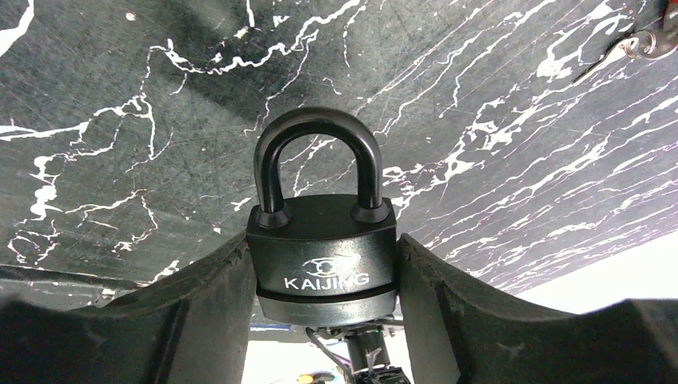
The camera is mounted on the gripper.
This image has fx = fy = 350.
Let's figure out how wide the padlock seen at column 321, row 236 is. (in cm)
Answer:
5.3 cm
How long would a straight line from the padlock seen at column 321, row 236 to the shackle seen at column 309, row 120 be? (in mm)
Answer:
39 mm
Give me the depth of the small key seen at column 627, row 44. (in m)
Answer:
0.178 m
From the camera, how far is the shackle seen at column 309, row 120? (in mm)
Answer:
103 mm
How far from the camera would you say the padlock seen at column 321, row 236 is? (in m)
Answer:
0.117 m
